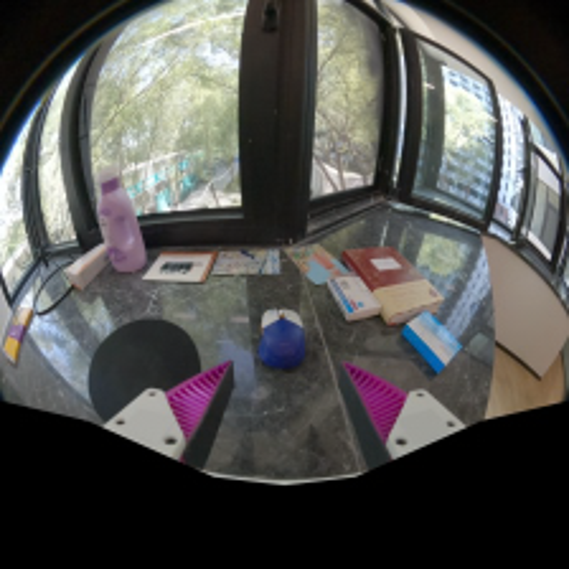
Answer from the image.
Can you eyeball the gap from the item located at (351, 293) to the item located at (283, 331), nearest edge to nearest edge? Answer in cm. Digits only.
8.1
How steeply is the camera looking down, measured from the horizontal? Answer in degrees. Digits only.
38
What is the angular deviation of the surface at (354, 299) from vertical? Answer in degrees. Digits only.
88
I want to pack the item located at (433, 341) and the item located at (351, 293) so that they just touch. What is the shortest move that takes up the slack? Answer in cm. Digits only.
5.6
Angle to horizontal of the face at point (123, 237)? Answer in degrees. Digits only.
86
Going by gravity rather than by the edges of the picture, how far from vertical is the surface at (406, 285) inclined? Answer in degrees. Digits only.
89
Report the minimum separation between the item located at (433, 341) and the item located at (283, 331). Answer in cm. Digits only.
17.2
